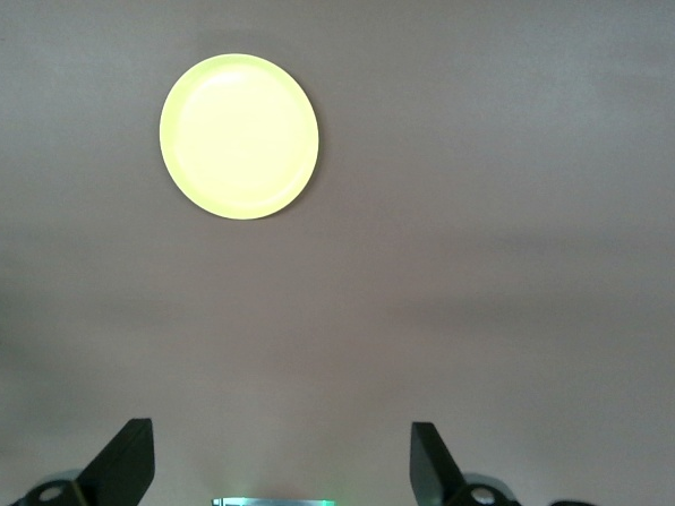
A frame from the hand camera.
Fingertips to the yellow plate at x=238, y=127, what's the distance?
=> It measures 432 mm.
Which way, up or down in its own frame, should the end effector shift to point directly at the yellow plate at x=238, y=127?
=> Shift up.
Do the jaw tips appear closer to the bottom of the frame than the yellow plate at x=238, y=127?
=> Yes.
